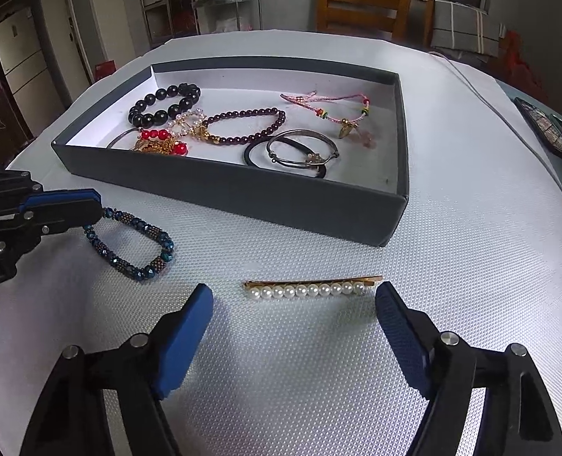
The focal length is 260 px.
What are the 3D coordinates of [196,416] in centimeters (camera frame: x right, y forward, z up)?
(-3.9, 9.0, -8.5)

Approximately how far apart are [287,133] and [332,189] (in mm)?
102

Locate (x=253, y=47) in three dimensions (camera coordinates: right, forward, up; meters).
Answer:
(-0.053, 0.384, 0.323)

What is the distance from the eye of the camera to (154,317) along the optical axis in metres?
0.119

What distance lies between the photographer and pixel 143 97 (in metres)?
0.269

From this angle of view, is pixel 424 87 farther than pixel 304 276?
Yes

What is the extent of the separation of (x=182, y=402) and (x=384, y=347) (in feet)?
0.319

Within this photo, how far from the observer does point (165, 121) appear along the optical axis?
0.725 feet

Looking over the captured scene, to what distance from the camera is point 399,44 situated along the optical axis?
81.2 cm

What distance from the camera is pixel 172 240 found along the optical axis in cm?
14.8

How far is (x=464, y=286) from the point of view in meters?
0.118

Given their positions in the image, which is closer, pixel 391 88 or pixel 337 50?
pixel 391 88

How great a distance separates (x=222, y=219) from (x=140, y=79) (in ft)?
0.809

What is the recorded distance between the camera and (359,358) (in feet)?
0.341

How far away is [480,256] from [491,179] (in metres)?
0.090

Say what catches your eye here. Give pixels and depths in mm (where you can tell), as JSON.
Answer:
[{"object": "dark patterned case", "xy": [549, 130]}, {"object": "dark grey box", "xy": [253, 198], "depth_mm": 136}, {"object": "wooden chair", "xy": [363, 8], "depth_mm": 794}, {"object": "blue beaded bracelet", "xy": [138, 249]}, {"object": "pearl hair clip", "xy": [312, 289], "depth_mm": 124}]

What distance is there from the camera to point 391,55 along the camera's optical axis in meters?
0.348

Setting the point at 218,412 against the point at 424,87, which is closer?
the point at 218,412
